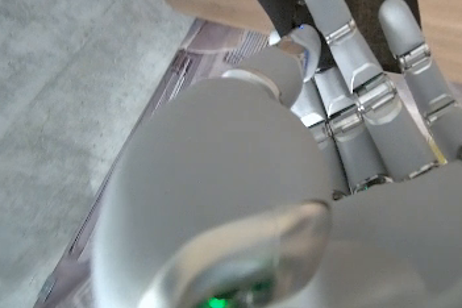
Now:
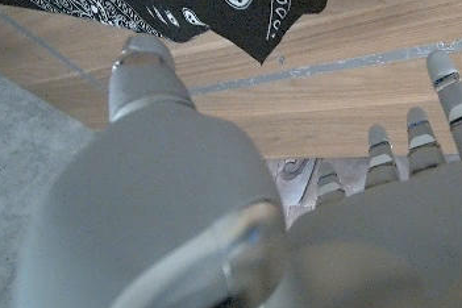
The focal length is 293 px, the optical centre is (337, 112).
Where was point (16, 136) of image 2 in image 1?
out of view
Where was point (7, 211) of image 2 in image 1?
[68, 12]
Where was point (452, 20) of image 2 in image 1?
out of view
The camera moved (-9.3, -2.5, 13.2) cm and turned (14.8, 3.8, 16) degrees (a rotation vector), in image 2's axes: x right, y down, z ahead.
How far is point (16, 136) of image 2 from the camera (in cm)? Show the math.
Same point in image 1: out of view, so can't triangulate
Estimated depth ~ 62.6 cm
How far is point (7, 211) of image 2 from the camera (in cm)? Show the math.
Same point in image 1: (68, 12)
Lens distortion: small, but non-square pixels can throw off triangulation
Estimated depth ~ 60.6 cm
